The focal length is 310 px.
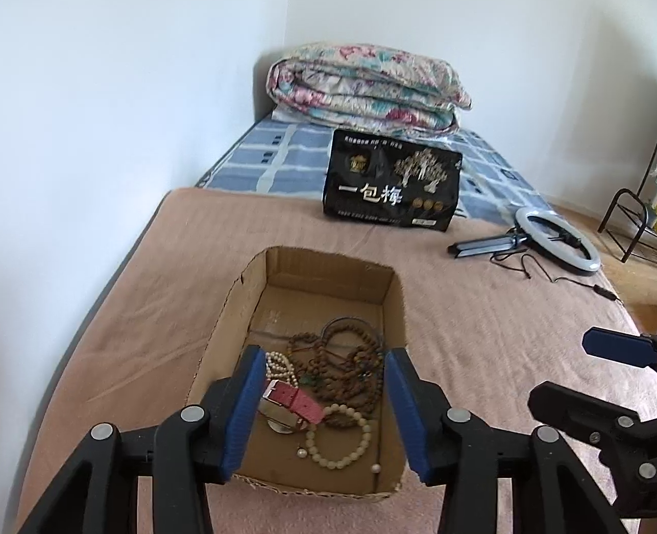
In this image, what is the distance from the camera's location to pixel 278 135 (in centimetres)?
93.4

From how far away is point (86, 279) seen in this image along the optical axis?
1.070 feet

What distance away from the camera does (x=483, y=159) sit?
106.3cm

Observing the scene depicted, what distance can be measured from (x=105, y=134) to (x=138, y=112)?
8.6cm

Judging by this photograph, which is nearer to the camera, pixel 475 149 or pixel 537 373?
pixel 537 373

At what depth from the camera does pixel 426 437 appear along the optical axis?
72mm

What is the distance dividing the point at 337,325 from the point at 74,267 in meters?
0.341

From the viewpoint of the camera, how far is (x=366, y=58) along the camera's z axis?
88.8 centimetres

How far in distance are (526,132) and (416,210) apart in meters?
1.484

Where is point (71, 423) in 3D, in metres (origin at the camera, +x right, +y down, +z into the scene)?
(-0.265, 0.160, 0.212)

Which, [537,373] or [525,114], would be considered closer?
[537,373]

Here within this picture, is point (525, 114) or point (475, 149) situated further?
point (525, 114)

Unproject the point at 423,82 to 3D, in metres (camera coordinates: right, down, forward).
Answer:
(0.326, -0.632, 0.910)

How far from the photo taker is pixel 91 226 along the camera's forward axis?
0.327 meters

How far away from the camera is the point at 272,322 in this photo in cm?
35.2

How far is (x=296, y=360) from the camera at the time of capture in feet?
1.042

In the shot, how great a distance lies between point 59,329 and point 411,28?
1661mm
